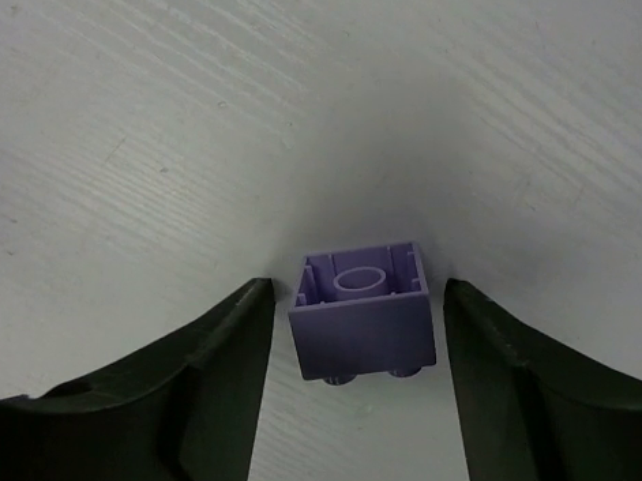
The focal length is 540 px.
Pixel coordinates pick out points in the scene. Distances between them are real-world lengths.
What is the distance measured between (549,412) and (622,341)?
104 millimetres

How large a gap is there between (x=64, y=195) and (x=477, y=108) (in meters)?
0.111

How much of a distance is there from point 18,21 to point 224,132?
56 millimetres

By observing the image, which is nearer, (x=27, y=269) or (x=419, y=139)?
(x=419, y=139)

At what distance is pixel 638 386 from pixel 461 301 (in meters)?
0.055

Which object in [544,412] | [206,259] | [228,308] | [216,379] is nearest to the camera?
[544,412]

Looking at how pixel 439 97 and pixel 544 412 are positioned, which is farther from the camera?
pixel 439 97

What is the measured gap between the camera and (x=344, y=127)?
13.5cm

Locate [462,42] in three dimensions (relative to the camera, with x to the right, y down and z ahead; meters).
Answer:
(0.034, -0.048, 0.125)

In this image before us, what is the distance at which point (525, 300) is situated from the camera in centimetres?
14.8

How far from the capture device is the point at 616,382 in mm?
74

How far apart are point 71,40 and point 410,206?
0.094 meters

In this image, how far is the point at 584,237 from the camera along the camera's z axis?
0.140m

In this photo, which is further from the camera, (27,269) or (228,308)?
(27,269)

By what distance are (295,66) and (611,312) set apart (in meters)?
0.110

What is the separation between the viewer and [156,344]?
4.00 inches

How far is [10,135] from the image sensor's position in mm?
143

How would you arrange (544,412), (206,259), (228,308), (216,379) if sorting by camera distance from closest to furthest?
(544,412)
(216,379)
(228,308)
(206,259)

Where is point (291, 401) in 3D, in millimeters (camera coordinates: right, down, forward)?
(-9, 49, 167)

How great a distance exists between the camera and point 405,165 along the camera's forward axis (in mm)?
137

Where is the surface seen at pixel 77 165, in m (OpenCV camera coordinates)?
(-0.064, -0.020, 0.145)

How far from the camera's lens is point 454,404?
0.534 feet

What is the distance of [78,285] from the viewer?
15.8cm
